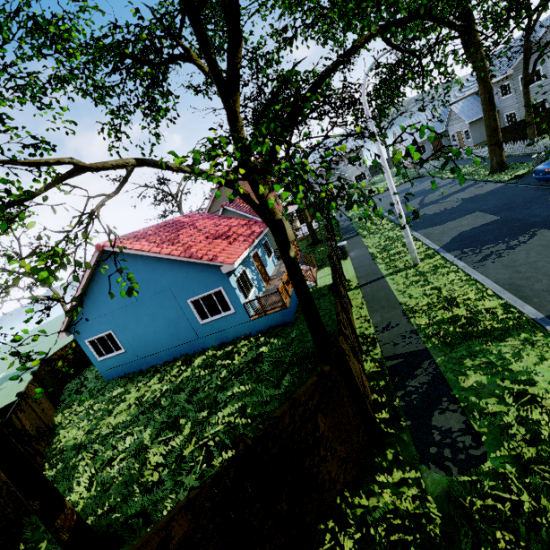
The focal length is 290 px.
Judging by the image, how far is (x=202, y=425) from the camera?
9841 millimetres

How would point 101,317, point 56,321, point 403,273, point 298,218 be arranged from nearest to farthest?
point 403,273, point 101,317, point 298,218, point 56,321

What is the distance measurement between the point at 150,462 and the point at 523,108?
1722 inches

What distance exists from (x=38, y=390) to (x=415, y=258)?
1409 cm

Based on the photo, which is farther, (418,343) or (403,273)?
(403,273)

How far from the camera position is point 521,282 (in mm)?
9562

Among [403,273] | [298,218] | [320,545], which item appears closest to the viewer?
[320,545]

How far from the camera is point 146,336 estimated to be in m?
15.1

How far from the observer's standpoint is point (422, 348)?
8.55 meters

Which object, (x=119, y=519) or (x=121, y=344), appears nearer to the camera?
(x=119, y=519)

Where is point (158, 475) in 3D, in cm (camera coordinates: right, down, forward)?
(-347, 593, 841)

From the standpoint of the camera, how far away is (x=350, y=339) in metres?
7.83

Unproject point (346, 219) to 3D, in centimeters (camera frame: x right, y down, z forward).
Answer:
(755, -584, 3062)

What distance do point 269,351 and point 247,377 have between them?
1563 mm

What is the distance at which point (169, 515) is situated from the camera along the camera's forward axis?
4.01 metres

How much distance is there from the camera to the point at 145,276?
13.8 meters

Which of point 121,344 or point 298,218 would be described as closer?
point 121,344

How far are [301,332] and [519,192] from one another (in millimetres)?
15759

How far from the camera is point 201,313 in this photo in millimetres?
14100

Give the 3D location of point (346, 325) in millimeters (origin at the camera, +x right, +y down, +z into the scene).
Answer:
(1990, 1421, 8060)

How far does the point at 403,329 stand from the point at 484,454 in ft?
15.0

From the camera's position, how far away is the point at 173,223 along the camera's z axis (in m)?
18.6

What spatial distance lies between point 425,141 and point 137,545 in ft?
170
